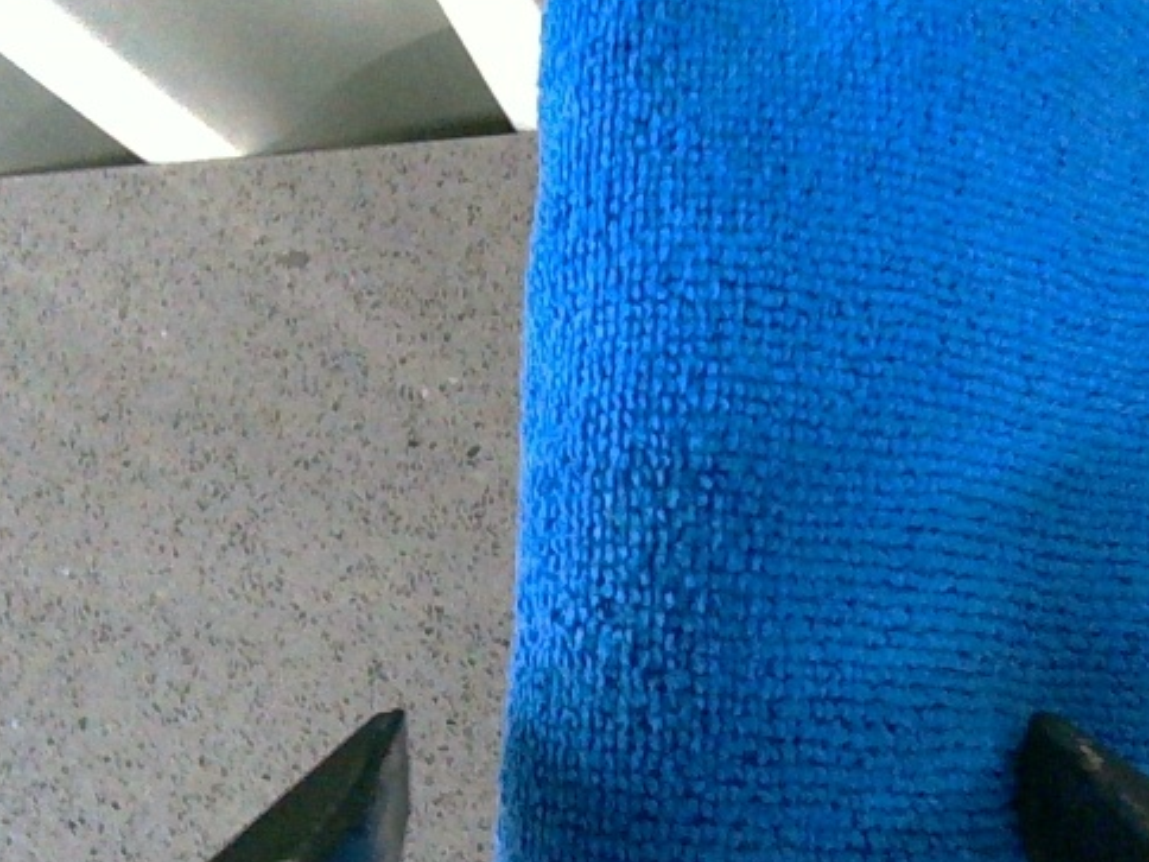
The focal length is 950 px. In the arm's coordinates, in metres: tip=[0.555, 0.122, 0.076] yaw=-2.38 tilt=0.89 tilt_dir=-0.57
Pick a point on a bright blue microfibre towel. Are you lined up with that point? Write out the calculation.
Bright blue microfibre towel: at (877, 540)
Where the gripper would land if it went straight down: (697, 750)
Gap right in the picture: about 0.020 m
Gap up in the picture: about 0.020 m
Picture right, in the arm's axes = (cos(yaw), sin(yaw)) = (cos(-2.38), sin(-2.38)) = (-0.724, -0.690)
Picture up, in the arm's axes = (-sin(yaw), cos(yaw)) = (0.690, -0.724)
Move = gap right * picture right + gap up * picture up = 0.020 * (-0.724, -0.690) + 0.020 * (0.690, -0.724) = (-0.001, -0.028) m
Target = tip + move = (0.555, 0.122) + (-0.001, -0.028) = (0.554, 0.094) m
Distance to move = sqrt((-0.001)^2 + (-0.028)^2) = 0.028 m
Lined up (within 0.02 m)? 0.028 >= 0.02, so no
